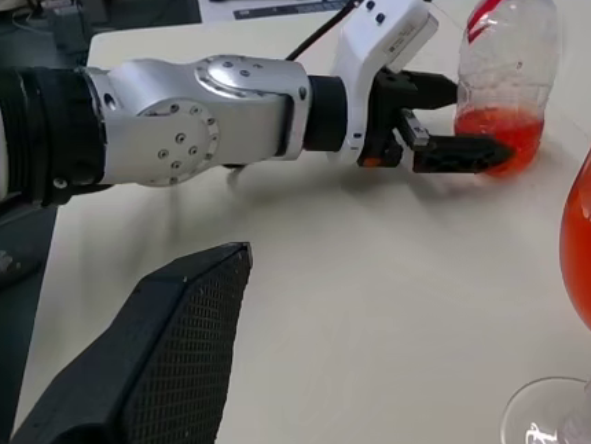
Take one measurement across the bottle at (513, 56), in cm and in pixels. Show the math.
Physical size ≈ 6.4 cm
Edge pixels: (461, 46), (557, 65)
Size in the image = √((557 − 461)² + (65 − 46)²) = 98 px
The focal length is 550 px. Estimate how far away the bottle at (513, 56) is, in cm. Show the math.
Distance from the camera = focal length × physical size / size in the image = 550 × 6.4 / 98 = 35.9 cm
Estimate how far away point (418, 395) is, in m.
0.27
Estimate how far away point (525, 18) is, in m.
0.34
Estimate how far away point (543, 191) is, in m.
0.40
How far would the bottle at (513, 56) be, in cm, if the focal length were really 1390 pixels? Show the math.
Distance from the camera = focal length × physical size / size in the image = 1390 × 6.4 / 98 = 90.8 cm
